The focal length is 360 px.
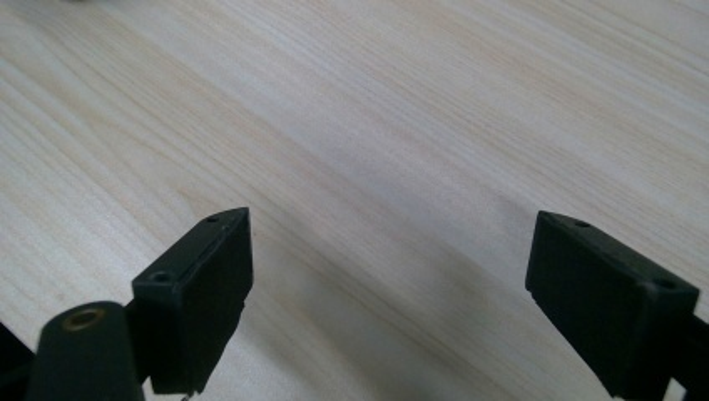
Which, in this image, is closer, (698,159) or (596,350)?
(596,350)

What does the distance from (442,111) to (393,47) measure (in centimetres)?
3.3

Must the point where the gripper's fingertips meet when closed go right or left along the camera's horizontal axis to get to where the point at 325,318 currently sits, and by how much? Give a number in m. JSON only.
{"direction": "left", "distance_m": 0.018}

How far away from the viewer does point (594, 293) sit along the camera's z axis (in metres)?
0.072

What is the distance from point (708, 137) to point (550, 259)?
4.08 inches

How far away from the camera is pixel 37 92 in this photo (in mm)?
139

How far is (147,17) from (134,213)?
82 mm

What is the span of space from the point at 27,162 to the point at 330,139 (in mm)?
112

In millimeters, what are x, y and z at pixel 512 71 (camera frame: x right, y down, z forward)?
(61, -50, 140)

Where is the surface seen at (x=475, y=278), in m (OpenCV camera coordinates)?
(0.041, 0.026, 0.122)

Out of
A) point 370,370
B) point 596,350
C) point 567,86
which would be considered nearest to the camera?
point 596,350

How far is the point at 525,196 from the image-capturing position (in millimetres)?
129

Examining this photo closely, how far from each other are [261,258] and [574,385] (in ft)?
0.357

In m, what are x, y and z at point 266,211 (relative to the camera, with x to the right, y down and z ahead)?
(-0.031, 0.004, 0.128)

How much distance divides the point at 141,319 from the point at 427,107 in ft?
0.373

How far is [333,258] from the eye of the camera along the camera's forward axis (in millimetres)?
124

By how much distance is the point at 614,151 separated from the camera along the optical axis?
0.133m

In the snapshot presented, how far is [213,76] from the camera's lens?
0.463 ft

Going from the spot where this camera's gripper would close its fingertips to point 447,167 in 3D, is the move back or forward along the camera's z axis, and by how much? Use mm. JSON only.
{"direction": "forward", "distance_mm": 20}

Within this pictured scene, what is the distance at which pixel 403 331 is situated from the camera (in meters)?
0.118

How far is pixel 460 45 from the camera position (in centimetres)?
14.2

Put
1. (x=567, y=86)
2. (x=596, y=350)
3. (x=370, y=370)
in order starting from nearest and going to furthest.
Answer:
(x=596, y=350), (x=370, y=370), (x=567, y=86)

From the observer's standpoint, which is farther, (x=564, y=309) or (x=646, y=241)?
(x=646, y=241)

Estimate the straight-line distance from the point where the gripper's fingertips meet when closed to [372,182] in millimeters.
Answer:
22

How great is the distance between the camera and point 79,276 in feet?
0.404

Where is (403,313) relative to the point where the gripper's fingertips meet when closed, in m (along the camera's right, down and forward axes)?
(0.008, 0.031, 0.007)
